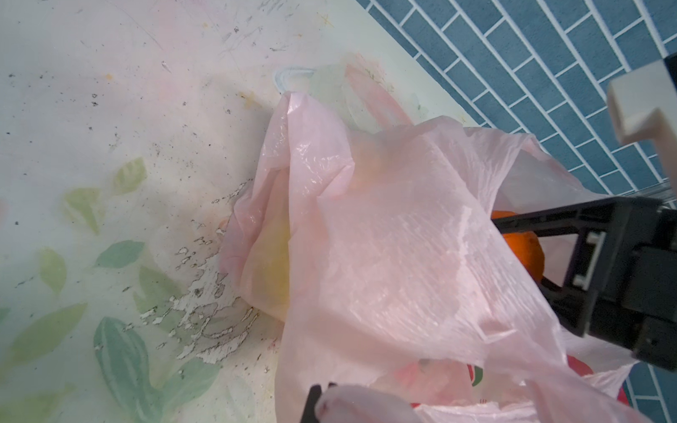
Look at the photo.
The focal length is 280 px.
Input: Which is farther from the spot the photo was taken from, the point at <555, 70> or the point at <627, 129>?
Output: the point at <555, 70>
Input: Distance from the point at <627, 129> to the point at <555, 70> in meters?
Output: 0.537 metres
Input: Let me check the distance from the point at <45, 330> to the point at <642, 53>. Use meters.
Output: 0.847 metres
Input: Which one's further back, the point at <45, 330> or the point at <132, 59>?
Output: the point at <132, 59>
